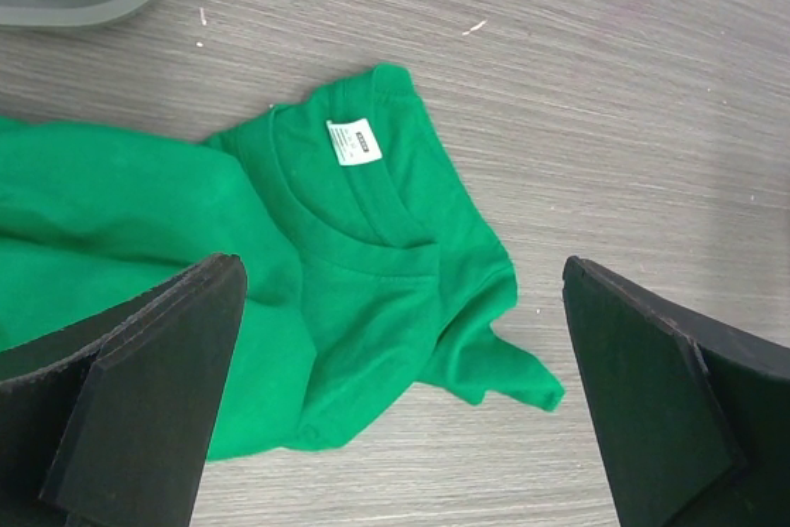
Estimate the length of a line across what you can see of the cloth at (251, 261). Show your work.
Physical size ≈ 18.2 cm
Endpoints: (239, 125), (269, 448)
Size in pixels = √((269 - 239)² + (448 - 125)²) = 324 px
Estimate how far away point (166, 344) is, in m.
0.100
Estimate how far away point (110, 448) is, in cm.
8.2
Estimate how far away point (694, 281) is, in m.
0.474
